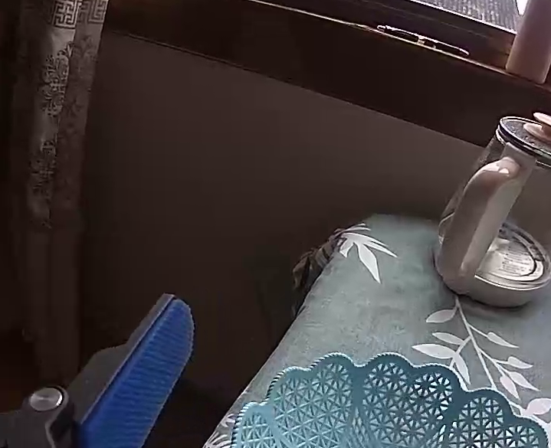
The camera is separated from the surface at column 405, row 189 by 27.8 inches.
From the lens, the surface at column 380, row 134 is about 27.2 inches away.
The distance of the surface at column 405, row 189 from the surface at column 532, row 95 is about 9.5 inches.
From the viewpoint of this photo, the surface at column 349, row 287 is 17.7 inches away.
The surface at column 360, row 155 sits 28.1 inches from the camera.
